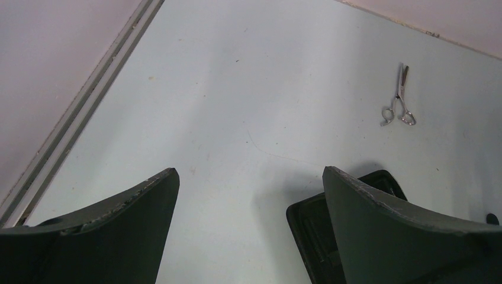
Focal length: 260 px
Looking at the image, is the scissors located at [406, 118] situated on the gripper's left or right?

right

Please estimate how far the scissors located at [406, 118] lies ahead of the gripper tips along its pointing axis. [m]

0.260

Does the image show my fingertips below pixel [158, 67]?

yes

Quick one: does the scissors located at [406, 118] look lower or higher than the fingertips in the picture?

higher

